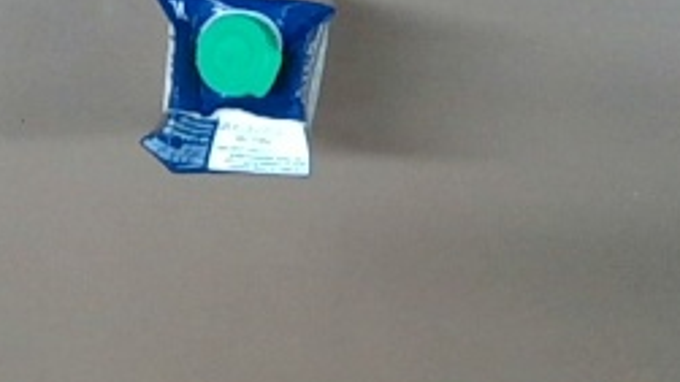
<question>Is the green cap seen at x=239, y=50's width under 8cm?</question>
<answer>yes</answer>
